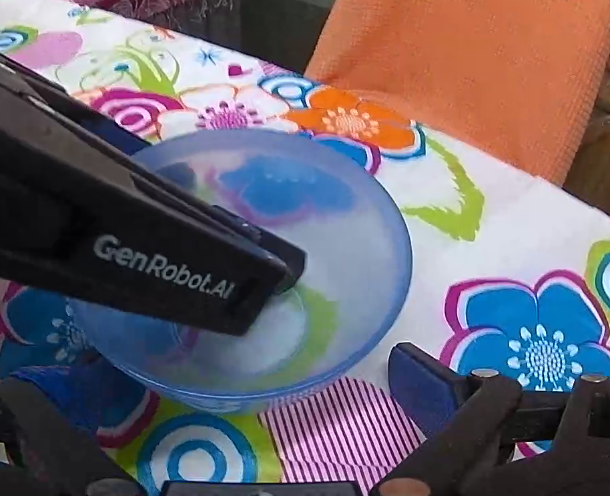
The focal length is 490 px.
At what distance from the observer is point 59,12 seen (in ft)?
1.13

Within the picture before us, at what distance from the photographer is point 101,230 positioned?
0.07 metres

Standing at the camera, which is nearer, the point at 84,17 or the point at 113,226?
the point at 113,226

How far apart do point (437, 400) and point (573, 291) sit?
5.04 inches

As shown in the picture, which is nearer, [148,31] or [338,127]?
[338,127]

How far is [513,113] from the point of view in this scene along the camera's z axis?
0.58 m

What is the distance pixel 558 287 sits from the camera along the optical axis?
0.20 m

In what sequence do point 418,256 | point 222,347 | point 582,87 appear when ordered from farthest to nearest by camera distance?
point 582,87 → point 418,256 → point 222,347

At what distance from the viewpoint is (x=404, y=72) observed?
66.3 centimetres

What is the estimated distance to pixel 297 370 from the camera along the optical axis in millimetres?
163

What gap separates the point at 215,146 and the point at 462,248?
113mm

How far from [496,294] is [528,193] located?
71 mm

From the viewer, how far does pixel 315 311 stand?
178 mm

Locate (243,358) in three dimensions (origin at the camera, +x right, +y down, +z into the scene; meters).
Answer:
(-0.021, 0.038, 0.169)

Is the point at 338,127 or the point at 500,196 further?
the point at 338,127

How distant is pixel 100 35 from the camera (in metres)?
0.32

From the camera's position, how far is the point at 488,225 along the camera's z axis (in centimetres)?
22.0

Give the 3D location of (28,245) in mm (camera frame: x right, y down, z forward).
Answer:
(-42, 0, 67)

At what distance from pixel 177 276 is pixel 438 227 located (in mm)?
151

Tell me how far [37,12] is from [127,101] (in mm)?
189

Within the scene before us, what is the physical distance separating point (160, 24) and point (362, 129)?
1.10 m

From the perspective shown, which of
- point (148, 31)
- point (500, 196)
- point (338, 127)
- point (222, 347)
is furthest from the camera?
point (148, 31)

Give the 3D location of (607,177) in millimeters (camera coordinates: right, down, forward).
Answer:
(555, -120, 783)
